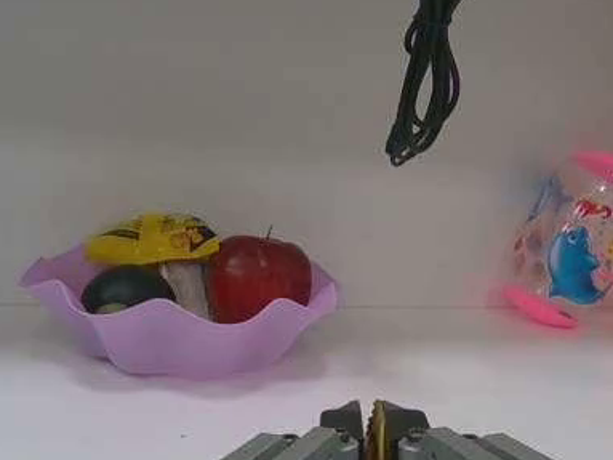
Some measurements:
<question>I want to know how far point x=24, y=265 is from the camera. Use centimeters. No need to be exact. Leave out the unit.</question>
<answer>53</answer>
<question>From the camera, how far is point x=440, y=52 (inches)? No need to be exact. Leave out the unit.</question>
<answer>13</answer>
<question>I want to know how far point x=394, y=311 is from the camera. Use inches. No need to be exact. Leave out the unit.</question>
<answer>24</answer>
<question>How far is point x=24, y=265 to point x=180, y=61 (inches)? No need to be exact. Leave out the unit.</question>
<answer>8</answer>
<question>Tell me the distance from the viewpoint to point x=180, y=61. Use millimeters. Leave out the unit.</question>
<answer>533</answer>
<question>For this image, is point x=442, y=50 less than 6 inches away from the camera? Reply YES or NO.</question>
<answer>NO</answer>
